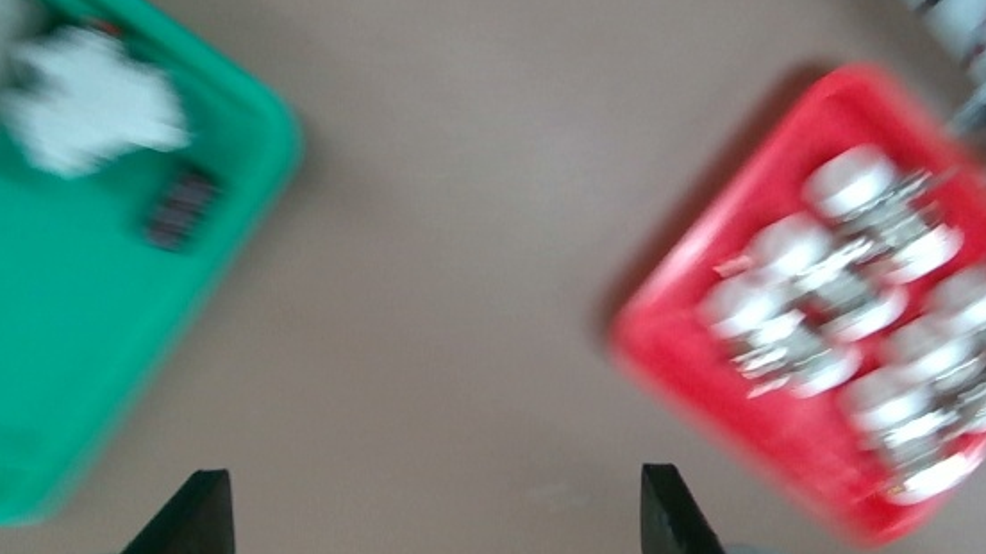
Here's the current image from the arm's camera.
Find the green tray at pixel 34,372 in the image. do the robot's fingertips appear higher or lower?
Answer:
lower
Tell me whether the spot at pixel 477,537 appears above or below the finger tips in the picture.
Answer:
below
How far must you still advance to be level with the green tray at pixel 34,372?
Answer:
roughly 27.4 centimeters
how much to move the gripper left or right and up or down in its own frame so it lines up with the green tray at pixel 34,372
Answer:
28.1 centimeters left; 6.2 centimeters down
